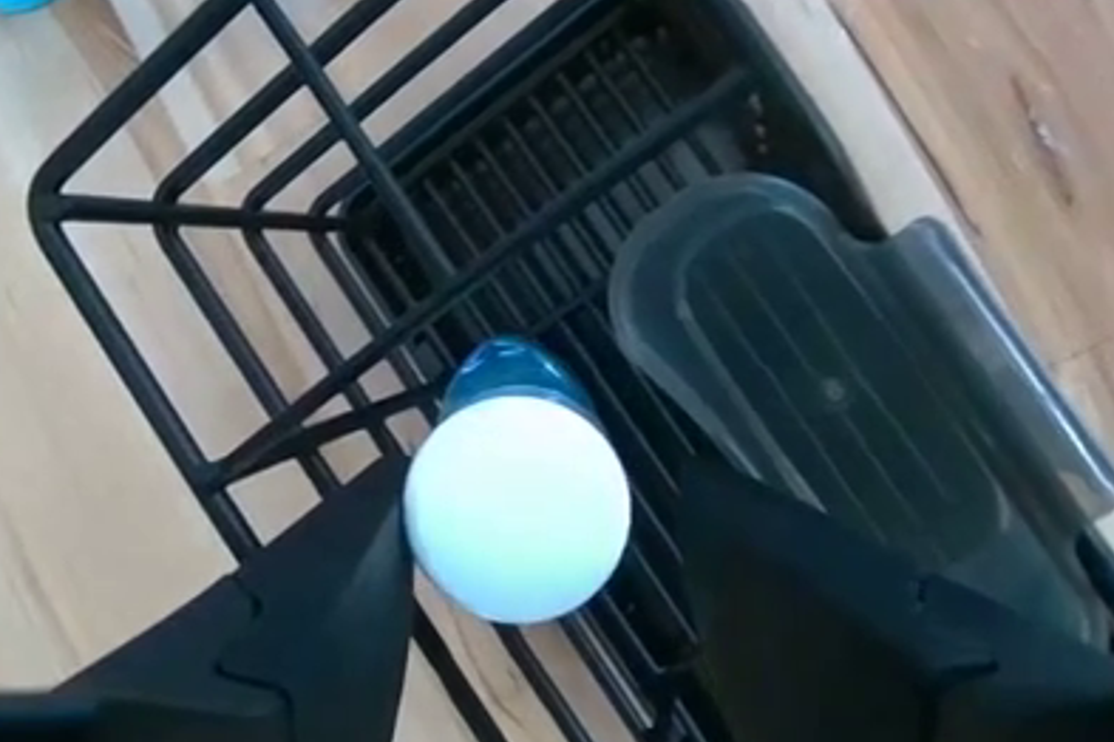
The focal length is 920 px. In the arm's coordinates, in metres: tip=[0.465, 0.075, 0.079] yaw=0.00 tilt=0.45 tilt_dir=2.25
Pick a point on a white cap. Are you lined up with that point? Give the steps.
White cap: at (517, 502)
Where the gripper would land: (563, 483)
Gap right in the picture ≈ 0.000 m
Gap up in the picture ≈ 0.002 m
Picture right, in the arm's axes = (cos(yaw), sin(yaw)) = (cos(0.00), sin(0.00)) = (1.000, 0.000)
Picture up, in the arm's axes = (-sin(yaw), cos(yaw)) = (0.000, 1.000)
Move = gap right × picture right + gap up × picture up = 0.000 × (1.000, 0.000) + 0.002 × (0.000, 1.000) = (0.000, 0.002) m
Target = tip + move = (0.465, 0.075) + (0.000, 0.002) = (0.465, 0.077) m
Distance to move = √(0.000² + 0.002²) = 0.002 m
Lined up (within 0.02 m)? 0.002 < 0.02, so yes
